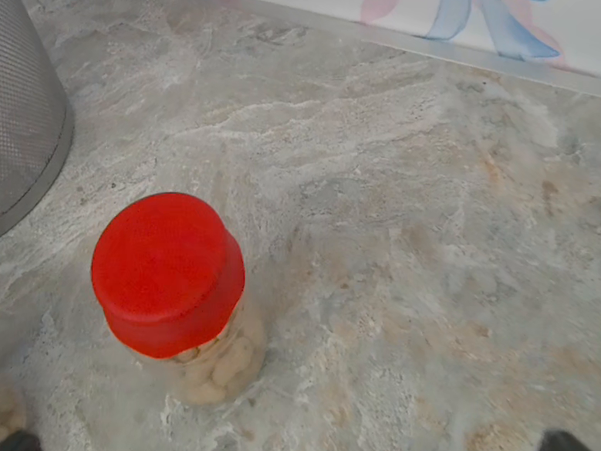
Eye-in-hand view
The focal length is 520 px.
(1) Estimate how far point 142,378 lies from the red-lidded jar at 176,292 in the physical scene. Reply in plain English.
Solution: The distance from the red-lidded jar at 176,292 to point 142,378 is 141 mm.
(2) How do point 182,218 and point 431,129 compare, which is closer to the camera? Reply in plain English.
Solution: In the comparison between point 182,218 and point 431,129, the closer to the camera is point 182,218.
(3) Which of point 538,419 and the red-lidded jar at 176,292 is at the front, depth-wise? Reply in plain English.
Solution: Weighing point 538,419 against the red-lidded jar at 176,292 for camera distance, the nearer is the red-lidded jar at 176,292.
